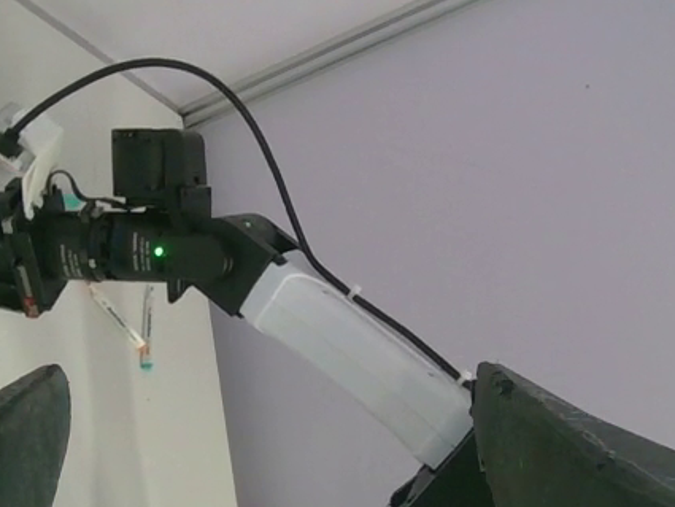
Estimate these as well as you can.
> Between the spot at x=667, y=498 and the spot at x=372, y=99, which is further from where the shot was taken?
It would be the spot at x=372, y=99.
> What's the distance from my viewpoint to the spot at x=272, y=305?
I'd say 18.8 inches.
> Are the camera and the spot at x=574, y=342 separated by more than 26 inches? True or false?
True.
